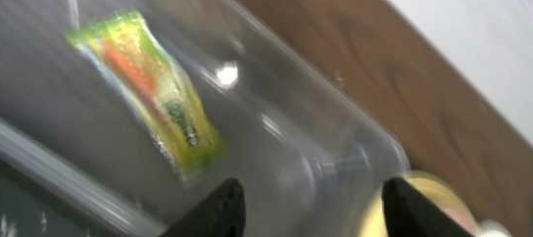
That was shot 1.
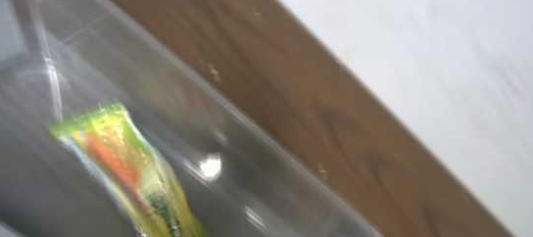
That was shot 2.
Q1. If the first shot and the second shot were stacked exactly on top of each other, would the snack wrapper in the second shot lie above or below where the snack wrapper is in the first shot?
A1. Below.

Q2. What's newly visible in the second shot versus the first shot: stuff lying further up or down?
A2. Up.

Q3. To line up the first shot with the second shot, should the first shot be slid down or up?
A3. Down.

